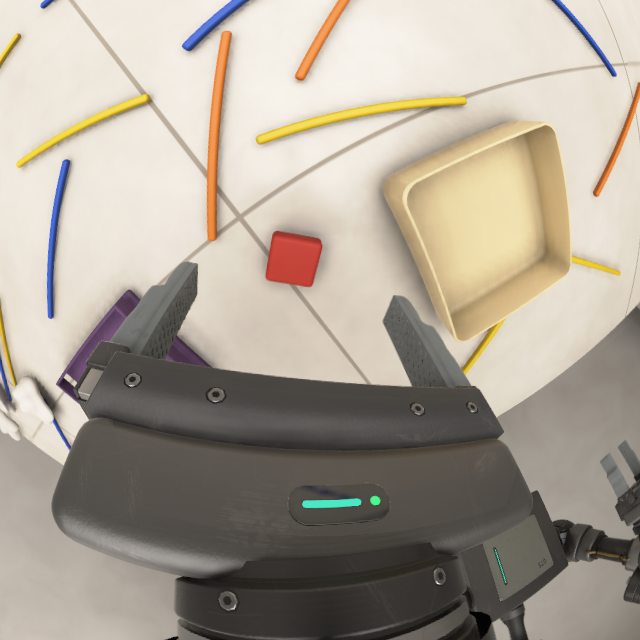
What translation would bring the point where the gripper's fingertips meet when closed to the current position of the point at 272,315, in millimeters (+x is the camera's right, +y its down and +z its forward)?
(-34, 10, 117)

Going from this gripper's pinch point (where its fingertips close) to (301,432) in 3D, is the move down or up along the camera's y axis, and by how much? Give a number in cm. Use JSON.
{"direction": "down", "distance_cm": 3.8}

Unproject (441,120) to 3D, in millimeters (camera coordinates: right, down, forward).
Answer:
(102, -168, 173)

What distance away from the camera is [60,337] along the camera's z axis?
25.1 centimetres

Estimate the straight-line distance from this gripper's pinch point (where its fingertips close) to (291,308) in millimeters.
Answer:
116

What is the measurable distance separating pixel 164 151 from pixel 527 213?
0.353 m

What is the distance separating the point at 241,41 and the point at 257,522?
26.3 cm

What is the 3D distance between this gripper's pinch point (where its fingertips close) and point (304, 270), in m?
0.078

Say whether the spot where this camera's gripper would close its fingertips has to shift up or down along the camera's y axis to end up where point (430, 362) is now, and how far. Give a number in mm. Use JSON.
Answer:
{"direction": "down", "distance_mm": 33}

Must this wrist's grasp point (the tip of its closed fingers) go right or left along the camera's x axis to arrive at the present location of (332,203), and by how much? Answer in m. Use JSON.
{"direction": "right", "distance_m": 0.023}

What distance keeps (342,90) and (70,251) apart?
0.978ft

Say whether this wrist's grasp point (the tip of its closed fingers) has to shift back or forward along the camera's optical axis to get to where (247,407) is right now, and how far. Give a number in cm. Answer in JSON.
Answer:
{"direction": "back", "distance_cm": 9.5}

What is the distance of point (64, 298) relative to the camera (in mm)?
223

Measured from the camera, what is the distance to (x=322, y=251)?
23.6 centimetres

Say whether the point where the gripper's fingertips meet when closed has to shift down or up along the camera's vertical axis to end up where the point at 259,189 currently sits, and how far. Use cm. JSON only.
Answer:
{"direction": "up", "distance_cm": 8.9}

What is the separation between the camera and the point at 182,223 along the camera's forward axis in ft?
0.675

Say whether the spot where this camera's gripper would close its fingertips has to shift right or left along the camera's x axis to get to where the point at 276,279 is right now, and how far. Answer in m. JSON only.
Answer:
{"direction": "left", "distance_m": 0.023}

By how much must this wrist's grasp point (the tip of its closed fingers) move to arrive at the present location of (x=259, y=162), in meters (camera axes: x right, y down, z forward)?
(-0.034, -0.108, 0.035)

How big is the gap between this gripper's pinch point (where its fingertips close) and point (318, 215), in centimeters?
9.8

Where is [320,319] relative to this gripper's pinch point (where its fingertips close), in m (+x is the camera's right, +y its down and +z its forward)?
(0.014, 0.014, 0.126)
